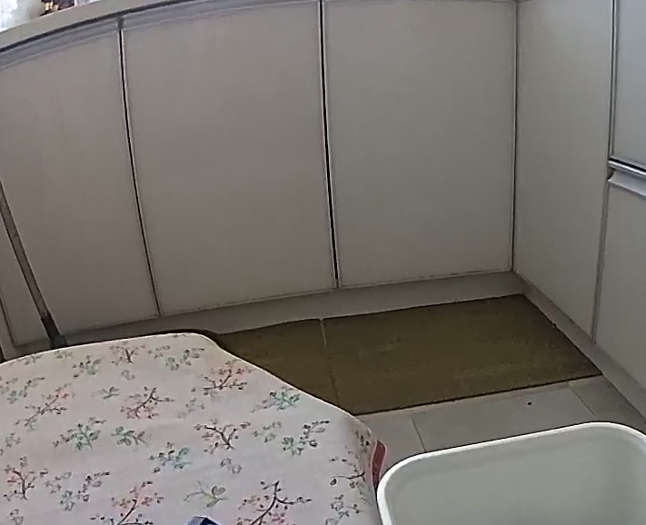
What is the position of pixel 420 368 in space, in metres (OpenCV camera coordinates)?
(0.182, 0.199, 1.031)

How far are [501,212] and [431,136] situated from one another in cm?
23.7

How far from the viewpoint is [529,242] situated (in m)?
1.127

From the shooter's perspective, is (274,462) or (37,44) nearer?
(274,462)

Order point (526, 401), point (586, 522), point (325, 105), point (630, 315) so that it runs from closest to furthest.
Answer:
point (586, 522), point (630, 315), point (526, 401), point (325, 105)

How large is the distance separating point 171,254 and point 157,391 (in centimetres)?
65.9

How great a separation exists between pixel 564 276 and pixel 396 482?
2.358 feet

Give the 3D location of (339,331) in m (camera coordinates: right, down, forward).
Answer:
(0.035, 0.149, 1.221)

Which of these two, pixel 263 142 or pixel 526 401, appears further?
pixel 263 142

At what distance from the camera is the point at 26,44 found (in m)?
1.005

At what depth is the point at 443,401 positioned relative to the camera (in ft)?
3.012

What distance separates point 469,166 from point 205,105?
22.11 inches

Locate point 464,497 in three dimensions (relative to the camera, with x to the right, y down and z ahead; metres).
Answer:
(0.107, 0.182, 0.398)

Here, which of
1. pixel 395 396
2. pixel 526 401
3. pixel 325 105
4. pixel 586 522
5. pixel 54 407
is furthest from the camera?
pixel 325 105

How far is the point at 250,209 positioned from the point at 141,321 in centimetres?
35.3

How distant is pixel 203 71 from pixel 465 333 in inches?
30.24

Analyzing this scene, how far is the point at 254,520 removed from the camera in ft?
1.185

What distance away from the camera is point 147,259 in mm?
1173

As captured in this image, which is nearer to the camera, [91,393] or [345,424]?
[345,424]

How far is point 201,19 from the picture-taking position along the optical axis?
40.56 inches

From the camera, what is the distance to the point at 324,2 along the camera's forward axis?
3.404 feet

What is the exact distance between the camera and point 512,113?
1.124m

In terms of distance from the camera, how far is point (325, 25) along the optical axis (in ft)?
3.457
